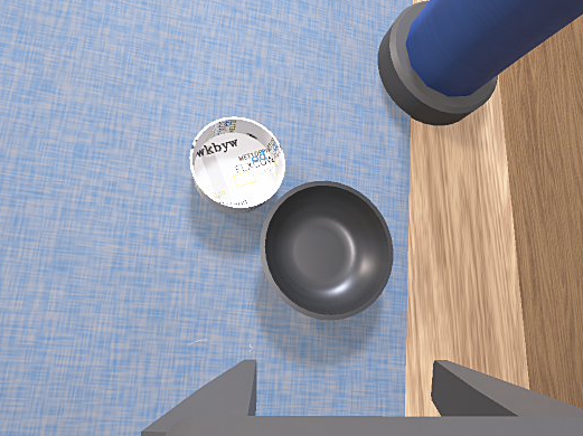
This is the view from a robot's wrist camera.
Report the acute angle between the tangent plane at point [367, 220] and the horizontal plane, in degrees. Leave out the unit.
55
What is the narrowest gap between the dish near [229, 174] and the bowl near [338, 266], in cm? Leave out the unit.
0.5
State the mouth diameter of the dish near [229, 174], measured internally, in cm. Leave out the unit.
5.4
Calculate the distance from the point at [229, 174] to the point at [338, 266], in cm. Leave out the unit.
9.1
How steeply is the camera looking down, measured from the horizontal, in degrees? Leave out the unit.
70
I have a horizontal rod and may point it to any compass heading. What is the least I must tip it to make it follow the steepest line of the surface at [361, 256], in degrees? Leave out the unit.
39
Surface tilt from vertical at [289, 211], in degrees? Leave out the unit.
41
